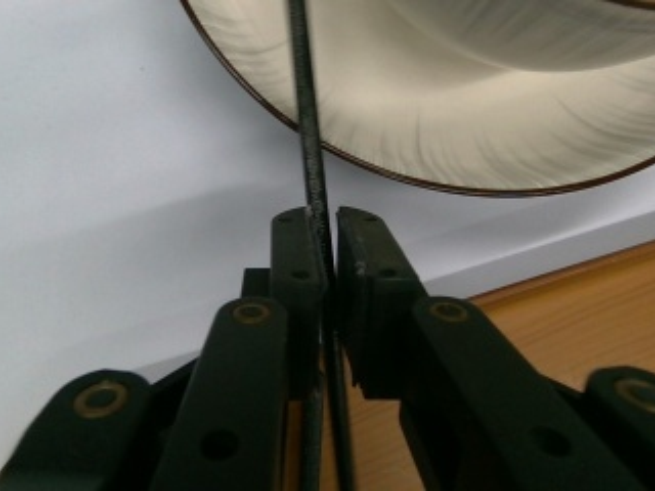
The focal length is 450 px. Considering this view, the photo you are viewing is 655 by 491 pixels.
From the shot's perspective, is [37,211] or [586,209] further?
[586,209]

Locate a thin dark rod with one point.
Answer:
(308,154)

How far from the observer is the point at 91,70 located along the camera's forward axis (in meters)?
0.131

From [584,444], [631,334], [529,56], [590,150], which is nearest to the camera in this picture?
[584,444]

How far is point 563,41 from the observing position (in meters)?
0.088

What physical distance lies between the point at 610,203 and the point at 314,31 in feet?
0.363

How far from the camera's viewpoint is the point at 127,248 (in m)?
0.130

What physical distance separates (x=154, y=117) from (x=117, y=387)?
0.322 ft

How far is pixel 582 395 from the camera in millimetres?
64

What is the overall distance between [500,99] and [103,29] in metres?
0.125

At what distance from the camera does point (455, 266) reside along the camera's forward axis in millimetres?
144

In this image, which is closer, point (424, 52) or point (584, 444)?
point (584, 444)

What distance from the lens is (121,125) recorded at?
0.432ft

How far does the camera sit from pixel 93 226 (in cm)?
12.9

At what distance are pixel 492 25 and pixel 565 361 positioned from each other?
10.3 centimetres

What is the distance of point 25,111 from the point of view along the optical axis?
0.420 feet

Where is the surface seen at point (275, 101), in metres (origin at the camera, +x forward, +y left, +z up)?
(0.107, 0.013, 0.035)

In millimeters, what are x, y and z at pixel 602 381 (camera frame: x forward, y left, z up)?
(63, -38, -19)
